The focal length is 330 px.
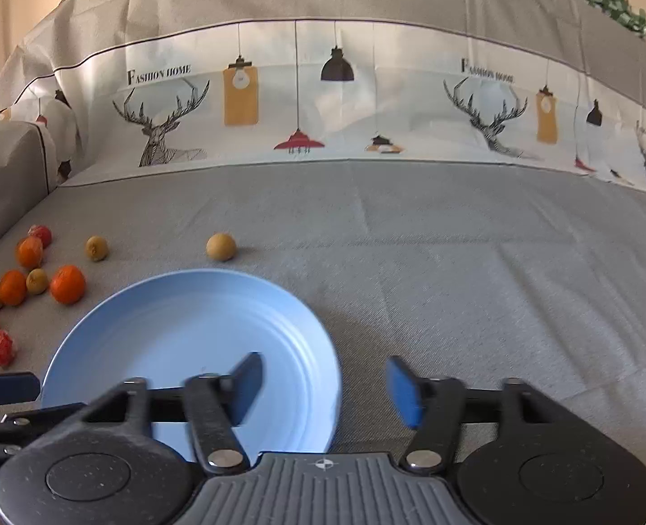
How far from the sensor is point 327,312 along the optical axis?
0.258 m

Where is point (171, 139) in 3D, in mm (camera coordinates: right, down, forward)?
(-263, -219, 524)

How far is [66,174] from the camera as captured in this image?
487 millimetres

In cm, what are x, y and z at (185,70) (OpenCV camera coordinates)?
(-24.3, -34.5, 49.7)

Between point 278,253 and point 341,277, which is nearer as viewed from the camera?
point 341,277

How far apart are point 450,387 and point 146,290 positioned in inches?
9.09

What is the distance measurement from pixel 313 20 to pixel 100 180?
1.475ft

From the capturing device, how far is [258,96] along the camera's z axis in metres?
0.528

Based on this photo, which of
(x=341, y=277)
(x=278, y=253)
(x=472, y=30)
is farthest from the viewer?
(x=472, y=30)

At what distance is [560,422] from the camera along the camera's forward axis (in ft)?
0.190

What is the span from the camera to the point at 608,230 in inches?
14.53

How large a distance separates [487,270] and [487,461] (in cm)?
27.9

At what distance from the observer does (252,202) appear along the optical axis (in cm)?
39.1

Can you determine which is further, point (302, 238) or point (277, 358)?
point (302, 238)

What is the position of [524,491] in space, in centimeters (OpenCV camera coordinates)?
(3.5, 3.9, 4.0)

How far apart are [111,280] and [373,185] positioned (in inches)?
12.81

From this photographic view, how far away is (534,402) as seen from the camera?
0.232 ft

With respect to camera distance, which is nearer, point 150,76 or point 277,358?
point 277,358

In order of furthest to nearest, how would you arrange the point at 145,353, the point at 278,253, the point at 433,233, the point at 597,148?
the point at 597,148, the point at 433,233, the point at 278,253, the point at 145,353

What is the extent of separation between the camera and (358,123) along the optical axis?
55.2 centimetres

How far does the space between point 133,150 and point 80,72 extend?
22.1 centimetres

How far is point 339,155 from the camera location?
50.1 cm

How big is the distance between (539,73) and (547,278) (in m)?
0.525
